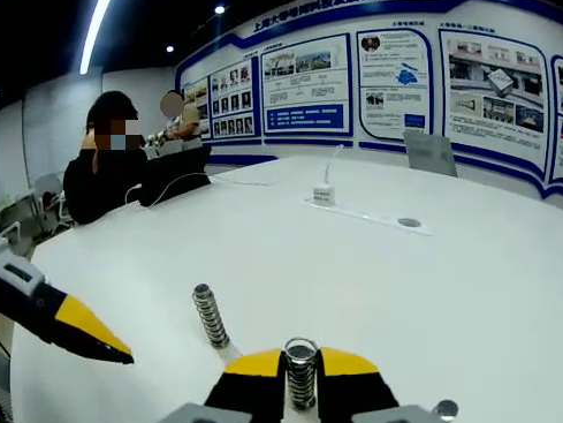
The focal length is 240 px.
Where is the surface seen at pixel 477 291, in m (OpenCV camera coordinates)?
(0.215, 0.083, 0.192)

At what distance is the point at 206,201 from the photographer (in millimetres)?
561

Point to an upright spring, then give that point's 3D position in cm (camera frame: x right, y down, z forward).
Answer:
(298, 380), at (0.7, 8.7, 10.3)

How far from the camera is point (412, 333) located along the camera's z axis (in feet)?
0.53

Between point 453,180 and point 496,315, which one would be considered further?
point 453,180

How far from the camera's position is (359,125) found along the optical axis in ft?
6.89

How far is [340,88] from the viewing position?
2.09 metres

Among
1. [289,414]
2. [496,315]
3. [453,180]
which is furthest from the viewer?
[453,180]

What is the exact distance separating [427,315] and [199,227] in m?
0.37

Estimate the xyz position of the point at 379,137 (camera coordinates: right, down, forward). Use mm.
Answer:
(873, -691, 2011)

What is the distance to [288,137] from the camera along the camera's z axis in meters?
2.73

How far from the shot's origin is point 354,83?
1976mm

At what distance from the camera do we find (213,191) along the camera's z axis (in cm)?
63.5

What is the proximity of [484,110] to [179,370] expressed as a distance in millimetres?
2194

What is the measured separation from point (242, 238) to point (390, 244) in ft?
0.71

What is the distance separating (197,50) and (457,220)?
4.52 meters

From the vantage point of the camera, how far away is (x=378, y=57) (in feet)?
5.63

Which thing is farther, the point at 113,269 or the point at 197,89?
the point at 197,89

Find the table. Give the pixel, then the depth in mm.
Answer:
(413, 285), 222 mm
